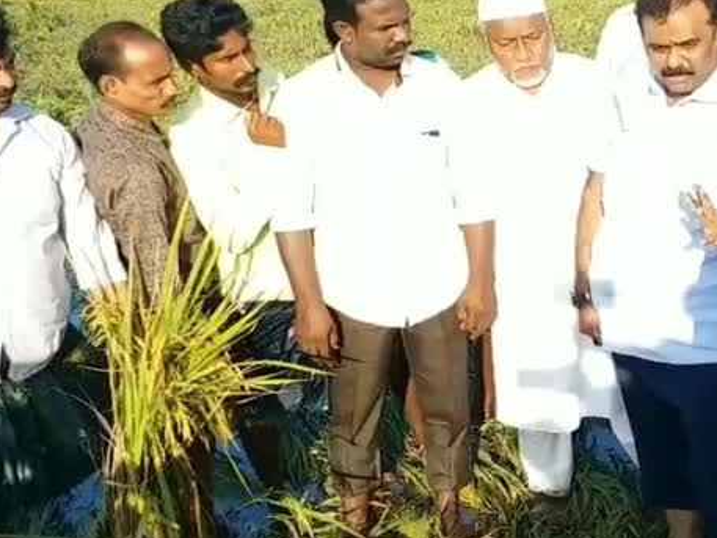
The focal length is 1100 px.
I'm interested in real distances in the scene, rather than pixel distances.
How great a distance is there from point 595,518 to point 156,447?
4.25 ft

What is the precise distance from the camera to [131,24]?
285 centimetres

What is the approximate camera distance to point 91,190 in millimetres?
2735

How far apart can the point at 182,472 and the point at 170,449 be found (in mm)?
72

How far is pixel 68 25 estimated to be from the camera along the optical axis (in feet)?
48.4

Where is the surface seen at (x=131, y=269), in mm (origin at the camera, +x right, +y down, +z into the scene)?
(-533, 1, 2640)

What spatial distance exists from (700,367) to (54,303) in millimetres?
1486

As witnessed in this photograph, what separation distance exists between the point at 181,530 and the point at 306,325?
67 centimetres

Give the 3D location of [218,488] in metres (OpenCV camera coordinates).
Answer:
(-0.40, 0.64, 3.21)

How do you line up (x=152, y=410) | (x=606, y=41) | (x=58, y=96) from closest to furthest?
(x=152, y=410) → (x=606, y=41) → (x=58, y=96)

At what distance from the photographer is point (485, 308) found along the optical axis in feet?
9.51

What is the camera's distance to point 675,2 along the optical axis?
90.8 inches

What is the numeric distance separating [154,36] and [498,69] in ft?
2.88

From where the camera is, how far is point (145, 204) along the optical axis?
2.70 meters

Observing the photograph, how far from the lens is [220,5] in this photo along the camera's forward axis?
2920 mm

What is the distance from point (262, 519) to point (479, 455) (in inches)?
27.1

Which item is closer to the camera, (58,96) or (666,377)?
(666,377)

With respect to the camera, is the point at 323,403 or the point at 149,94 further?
the point at 323,403

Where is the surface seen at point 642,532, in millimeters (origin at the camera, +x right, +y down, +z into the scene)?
(740, 688, 2815)

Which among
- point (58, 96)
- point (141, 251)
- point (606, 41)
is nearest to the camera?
point (141, 251)

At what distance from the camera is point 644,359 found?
8.27 ft

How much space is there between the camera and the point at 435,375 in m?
2.92
